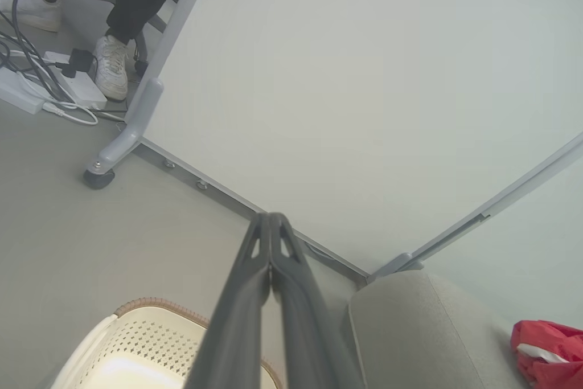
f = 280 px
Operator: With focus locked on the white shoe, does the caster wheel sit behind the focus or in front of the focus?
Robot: in front of the focus
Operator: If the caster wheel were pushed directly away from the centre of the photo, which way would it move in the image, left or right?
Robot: left
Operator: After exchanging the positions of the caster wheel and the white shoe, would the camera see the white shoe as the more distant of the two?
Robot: no
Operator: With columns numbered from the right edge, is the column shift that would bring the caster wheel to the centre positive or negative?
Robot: negative
